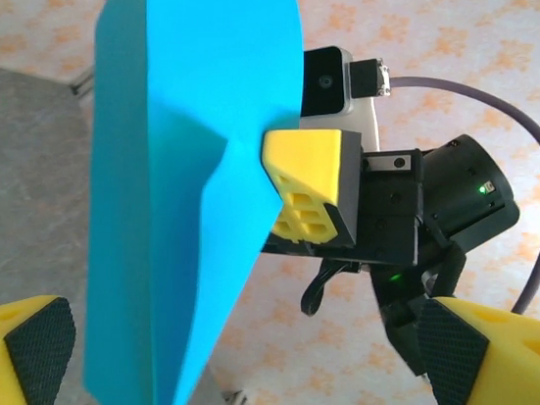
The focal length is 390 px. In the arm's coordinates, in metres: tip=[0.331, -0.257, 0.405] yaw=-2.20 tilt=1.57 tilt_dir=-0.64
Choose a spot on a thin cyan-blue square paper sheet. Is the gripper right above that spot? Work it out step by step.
Thin cyan-blue square paper sheet: at (200, 52)
Where the gripper would land: left of the picture
Gap right in the picture ≈ -0.049 m, ignoring height (the point only appears right of the landing spot because of the viewpoint)
Gap up in the picture ≈ 0.084 m
Picture right, in the arm's axes = (cos(yaw), sin(yaw)) = (cos(-2.20), sin(-2.20)) = (-0.589, -0.808)
Picture up, in the arm's axes = (-sin(yaw), cos(yaw)) = (0.808, -0.589)
Move = gap right × picture right + gap up × picture up = -0.049 × (-0.589, -0.808) + 0.084 × (0.808, -0.589) = (0.097, -0.010) m
Target = tip + move = (0.331, -0.257) + (0.097, -0.010) = (0.428, -0.267) m
Distance to move = √(0.097² + (-0.010)²) = 0.098 m
Lined up (within 0.02 m)? 0.098 ≥ 0.02, so no
